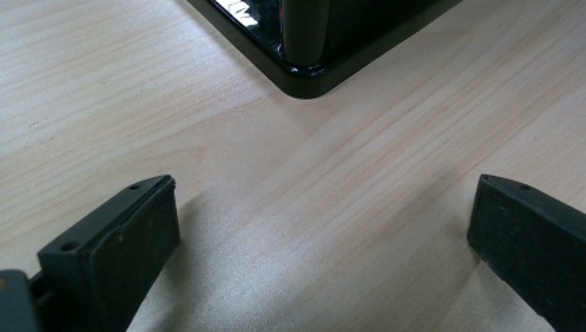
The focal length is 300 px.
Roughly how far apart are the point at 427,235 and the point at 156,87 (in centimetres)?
11.9

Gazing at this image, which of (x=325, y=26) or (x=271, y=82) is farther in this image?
(x=271, y=82)

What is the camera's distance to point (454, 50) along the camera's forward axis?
0.442ft

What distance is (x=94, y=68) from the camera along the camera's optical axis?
0.425 ft

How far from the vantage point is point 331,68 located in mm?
116

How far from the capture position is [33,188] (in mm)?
105

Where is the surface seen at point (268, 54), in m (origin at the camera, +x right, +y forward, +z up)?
(-0.010, 0.118, 0.044)

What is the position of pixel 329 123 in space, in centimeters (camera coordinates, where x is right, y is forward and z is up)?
(1.4, 11.8, 1.7)

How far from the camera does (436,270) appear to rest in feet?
0.31

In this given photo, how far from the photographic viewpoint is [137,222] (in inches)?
2.62

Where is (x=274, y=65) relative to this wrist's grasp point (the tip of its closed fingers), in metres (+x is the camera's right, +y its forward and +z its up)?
(-0.017, 0.005, 0.047)

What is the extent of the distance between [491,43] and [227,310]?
0.512 ft

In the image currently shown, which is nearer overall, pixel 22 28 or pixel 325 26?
pixel 325 26

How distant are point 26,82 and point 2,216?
0.06m

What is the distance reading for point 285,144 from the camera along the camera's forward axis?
11.3 cm

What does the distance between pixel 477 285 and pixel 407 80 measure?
82 mm

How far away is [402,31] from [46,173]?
0.499 ft

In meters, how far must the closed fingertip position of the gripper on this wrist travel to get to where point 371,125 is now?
0.03

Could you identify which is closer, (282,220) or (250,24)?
(282,220)

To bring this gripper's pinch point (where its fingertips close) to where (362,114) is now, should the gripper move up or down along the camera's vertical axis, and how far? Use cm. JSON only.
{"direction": "up", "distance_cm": 2.8}

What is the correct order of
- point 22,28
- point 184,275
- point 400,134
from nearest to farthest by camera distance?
1. point 184,275
2. point 400,134
3. point 22,28

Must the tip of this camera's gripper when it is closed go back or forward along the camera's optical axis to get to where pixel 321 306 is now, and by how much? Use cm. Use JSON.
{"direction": "back", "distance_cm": 2.4}

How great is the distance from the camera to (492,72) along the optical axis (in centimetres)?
12.9

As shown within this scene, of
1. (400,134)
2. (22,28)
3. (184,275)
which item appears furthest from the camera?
(22,28)

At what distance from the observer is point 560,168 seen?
0.11 metres

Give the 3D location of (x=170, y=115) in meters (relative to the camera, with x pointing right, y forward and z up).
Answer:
(-0.049, 0.119, 0.020)

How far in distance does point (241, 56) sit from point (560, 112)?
134 mm
